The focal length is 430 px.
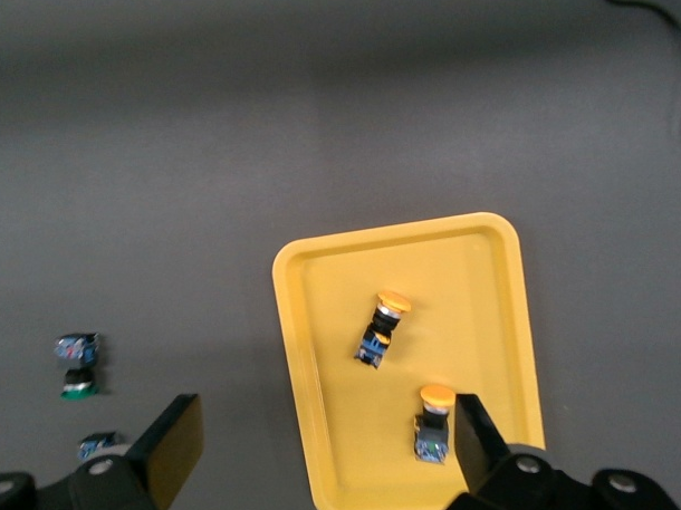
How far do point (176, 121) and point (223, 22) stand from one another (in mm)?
125

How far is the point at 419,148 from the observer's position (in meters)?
0.478

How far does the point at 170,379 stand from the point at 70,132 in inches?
13.11

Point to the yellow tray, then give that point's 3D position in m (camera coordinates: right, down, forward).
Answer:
[324, 433], at (-0.019, 0.212, 0.510)

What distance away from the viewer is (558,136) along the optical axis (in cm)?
45.5

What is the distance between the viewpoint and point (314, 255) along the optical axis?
19.38 inches

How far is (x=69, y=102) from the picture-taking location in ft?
1.754

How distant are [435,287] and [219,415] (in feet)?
1.026

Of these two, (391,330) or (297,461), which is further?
(297,461)

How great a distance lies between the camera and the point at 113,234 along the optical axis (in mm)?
541

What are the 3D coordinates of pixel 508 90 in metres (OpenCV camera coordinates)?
(0.180, -0.176, 0.459)

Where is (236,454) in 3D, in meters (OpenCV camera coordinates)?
(-0.132, 0.252, 0.543)

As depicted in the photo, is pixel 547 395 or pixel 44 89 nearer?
pixel 547 395

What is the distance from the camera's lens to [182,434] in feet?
0.445

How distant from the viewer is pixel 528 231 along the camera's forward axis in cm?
46.8

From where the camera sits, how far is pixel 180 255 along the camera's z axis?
530 millimetres

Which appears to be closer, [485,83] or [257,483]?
[485,83]

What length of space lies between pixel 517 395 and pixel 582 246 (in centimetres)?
17.9
